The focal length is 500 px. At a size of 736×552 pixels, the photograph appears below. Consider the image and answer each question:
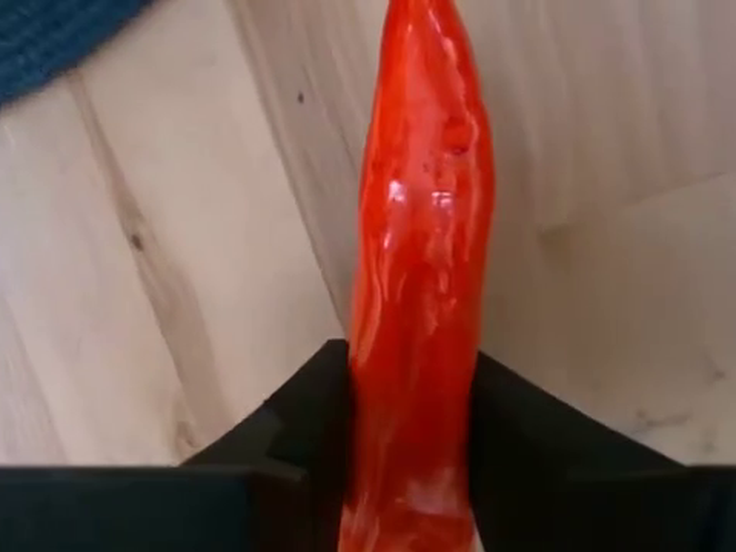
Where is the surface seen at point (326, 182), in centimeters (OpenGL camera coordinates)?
(-0.9, 2.1, -11.1)

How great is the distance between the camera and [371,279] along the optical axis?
8.4cm

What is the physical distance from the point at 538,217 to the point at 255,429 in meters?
0.069

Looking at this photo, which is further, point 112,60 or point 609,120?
point 112,60

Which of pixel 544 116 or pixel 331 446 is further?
pixel 544 116

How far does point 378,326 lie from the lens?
8.2 centimetres

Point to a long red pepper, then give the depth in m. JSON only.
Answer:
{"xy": [423, 200], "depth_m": 0.081}

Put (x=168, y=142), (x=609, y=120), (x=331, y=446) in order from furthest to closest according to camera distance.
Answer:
1. (x=168, y=142)
2. (x=609, y=120)
3. (x=331, y=446)

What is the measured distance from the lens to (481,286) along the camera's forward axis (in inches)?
3.30

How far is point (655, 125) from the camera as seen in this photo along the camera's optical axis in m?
0.094

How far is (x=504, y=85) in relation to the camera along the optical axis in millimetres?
99

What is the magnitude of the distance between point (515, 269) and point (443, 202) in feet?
0.104

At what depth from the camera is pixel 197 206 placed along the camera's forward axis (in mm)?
119

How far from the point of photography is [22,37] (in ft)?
0.394

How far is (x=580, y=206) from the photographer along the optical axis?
0.100m

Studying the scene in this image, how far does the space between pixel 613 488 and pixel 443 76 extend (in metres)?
0.063

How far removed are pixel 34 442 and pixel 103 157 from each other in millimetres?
84

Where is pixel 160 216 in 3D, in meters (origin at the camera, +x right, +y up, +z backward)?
(-0.051, 0.015, -0.121)
